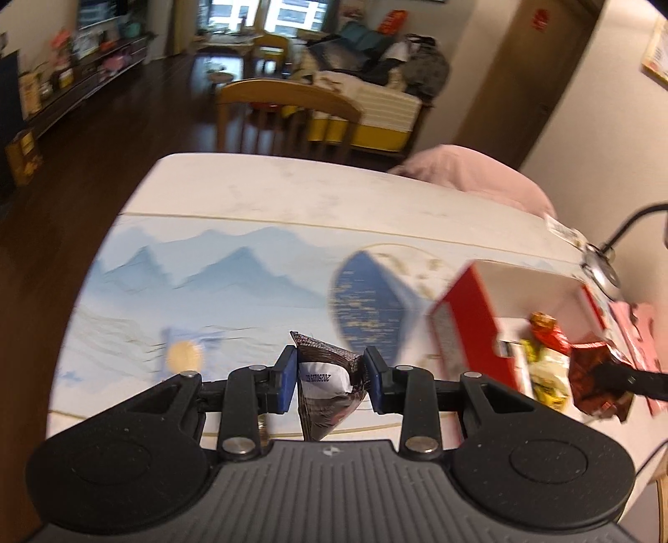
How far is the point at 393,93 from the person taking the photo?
1667 millimetres

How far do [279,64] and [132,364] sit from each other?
160.84 inches

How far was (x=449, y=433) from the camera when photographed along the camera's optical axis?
285 millimetres

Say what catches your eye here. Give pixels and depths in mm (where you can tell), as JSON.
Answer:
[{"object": "round biscuit", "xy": [184, 353], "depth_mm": 268}, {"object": "pink cushioned seat", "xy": [468, 176], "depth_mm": 810}, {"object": "small dark brown snack packet", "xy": [328, 391], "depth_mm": 136}, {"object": "blue mountain-print mat", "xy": [234, 284], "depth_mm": 356}, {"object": "box", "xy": [464, 330], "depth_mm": 323}, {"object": "Oreo bag", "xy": [595, 378]}]

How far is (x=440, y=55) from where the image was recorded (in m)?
1.596

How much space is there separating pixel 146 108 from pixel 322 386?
2.860 meters

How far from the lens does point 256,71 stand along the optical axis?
3.182 metres

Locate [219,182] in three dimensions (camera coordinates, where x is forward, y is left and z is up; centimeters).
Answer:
(46.6, 17.8, 15.4)

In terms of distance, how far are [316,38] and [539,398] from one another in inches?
175.98

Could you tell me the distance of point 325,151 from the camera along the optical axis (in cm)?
198.1

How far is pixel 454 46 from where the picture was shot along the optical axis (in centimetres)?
152.6

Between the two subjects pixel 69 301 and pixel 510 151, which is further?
pixel 510 151

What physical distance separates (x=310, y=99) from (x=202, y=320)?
0.784 meters

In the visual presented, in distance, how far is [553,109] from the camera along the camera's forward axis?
5.999ft

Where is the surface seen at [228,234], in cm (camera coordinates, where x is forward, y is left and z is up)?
(40.2, 13.6, 6.0)

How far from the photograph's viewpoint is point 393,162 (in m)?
2.078

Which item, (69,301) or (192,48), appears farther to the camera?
(192,48)

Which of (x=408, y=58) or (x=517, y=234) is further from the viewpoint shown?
(x=408, y=58)
